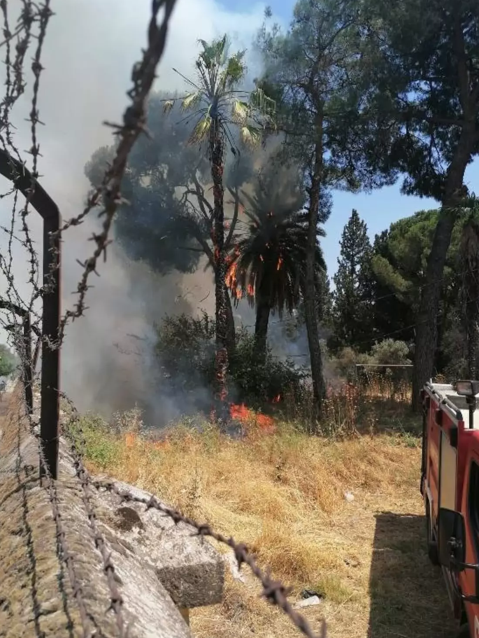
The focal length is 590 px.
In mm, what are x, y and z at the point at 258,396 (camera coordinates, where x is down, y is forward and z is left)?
(2146, 16329, -524)

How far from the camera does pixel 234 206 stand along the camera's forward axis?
66.7 ft

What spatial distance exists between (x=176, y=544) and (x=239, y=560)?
1.88m

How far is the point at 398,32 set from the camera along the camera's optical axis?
47.6ft

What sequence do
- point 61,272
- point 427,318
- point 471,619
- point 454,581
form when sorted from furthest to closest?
point 427,318
point 454,581
point 471,619
point 61,272

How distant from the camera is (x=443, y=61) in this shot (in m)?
15.3

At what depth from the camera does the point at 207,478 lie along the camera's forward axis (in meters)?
7.65

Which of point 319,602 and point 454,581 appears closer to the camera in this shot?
point 454,581

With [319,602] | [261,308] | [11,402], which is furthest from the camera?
[261,308]

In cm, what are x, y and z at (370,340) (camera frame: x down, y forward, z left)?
(97, 2686, -599)

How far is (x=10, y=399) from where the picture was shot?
6929 millimetres

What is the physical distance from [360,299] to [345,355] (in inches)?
112

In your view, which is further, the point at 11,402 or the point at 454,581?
the point at 11,402

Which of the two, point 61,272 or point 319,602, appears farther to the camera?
point 319,602

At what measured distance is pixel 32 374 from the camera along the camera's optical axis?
3159 mm

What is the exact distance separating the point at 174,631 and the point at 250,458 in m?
8.10

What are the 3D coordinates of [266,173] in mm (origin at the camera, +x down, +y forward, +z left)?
(-4458, 17982, -815)

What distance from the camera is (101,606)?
1285mm

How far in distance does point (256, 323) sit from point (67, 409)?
14084mm

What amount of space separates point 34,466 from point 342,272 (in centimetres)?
2930

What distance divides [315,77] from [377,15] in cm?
217

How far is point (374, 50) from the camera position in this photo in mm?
14841

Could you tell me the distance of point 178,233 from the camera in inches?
834
